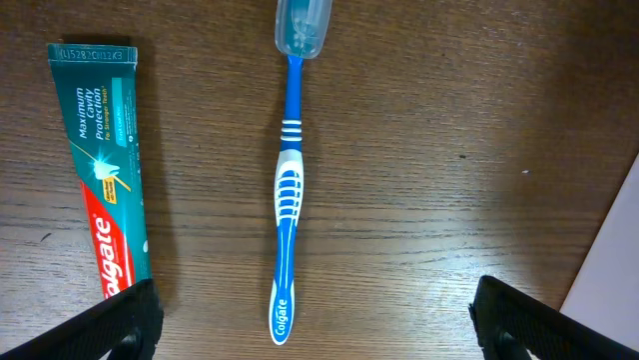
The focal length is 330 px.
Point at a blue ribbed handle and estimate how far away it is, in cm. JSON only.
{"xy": [290, 173], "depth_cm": 14.2}
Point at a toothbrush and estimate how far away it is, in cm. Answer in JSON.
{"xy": [310, 35], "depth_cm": 11.7}
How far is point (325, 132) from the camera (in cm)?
15.1
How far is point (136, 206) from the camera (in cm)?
14.4
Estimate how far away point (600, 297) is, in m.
0.172
